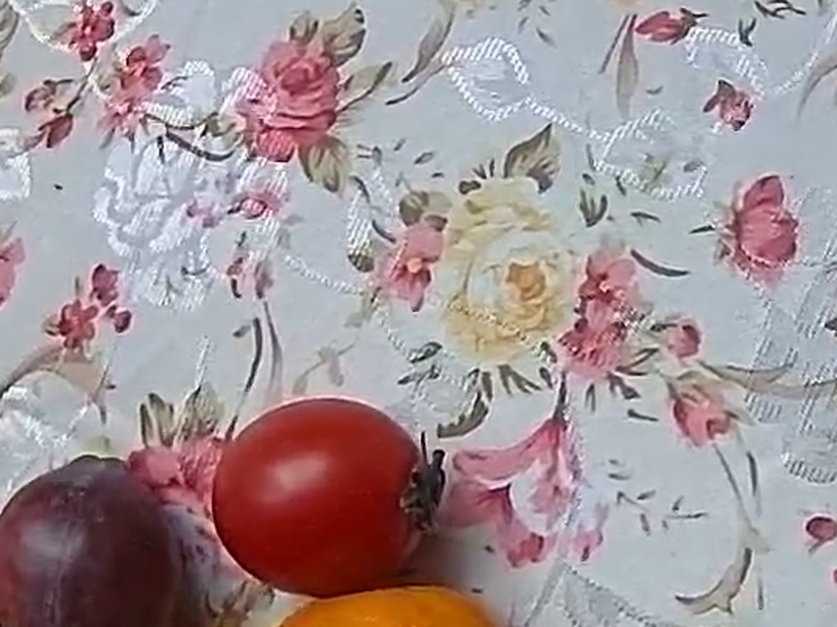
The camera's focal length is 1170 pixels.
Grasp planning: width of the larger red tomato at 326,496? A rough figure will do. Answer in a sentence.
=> I'd say 3 cm.
